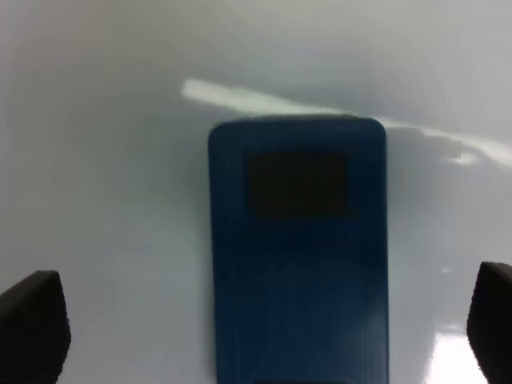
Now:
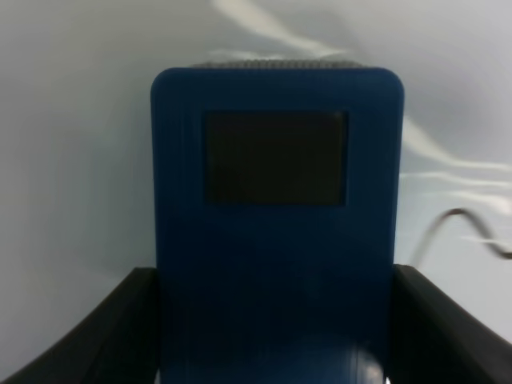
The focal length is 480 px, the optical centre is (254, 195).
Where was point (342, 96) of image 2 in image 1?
moved
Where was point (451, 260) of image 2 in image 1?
out of view
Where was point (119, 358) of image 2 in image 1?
on the gripper
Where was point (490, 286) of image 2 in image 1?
out of view
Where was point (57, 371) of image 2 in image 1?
on the gripper
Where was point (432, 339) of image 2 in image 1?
on the gripper
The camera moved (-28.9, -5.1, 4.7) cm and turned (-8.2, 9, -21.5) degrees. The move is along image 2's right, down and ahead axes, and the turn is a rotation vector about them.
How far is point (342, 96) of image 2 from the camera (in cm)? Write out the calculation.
Match in image 1: it moved, so can't triangulate
Estimated depth ≈ 9.9 cm
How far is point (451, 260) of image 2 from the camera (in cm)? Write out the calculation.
Match in image 1: out of view, so can't triangulate
Estimated depth ≈ 14.0 cm
